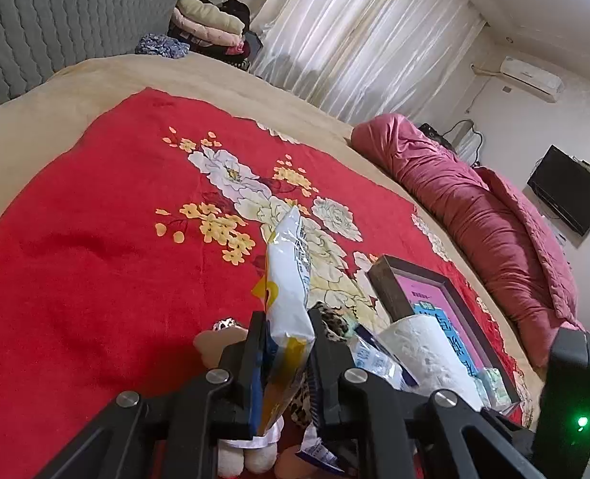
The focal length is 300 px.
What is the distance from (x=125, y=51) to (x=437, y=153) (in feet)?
4.53

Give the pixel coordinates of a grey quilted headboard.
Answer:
(28, 28)

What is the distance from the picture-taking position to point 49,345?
129 mm

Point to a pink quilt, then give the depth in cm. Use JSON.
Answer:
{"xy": [482, 219], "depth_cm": 89.7}

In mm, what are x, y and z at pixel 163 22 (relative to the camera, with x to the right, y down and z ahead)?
(-686, -1160, 1130)

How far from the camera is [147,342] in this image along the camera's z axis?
0.18m

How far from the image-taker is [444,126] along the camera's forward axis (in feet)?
10.53

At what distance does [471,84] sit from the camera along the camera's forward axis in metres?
2.84

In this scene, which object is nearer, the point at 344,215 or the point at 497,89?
the point at 344,215

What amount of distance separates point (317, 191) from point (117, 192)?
39.3 cm

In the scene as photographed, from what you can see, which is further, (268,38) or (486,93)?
(486,93)

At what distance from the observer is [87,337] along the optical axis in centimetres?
15.2

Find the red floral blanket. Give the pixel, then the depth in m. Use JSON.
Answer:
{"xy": [75, 267], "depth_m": 0.185}

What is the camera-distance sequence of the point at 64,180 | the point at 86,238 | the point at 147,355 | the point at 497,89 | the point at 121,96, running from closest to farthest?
1. the point at 147,355
2. the point at 86,238
3. the point at 64,180
4. the point at 121,96
5. the point at 497,89

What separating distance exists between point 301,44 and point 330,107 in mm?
742

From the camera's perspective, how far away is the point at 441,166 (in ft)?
3.68

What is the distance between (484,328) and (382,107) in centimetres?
296.4

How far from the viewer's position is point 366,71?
2.61 m

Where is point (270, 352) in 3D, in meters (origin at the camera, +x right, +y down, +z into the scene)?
(-0.008, 0.037, 0.092)

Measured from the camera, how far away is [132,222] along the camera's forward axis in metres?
0.25
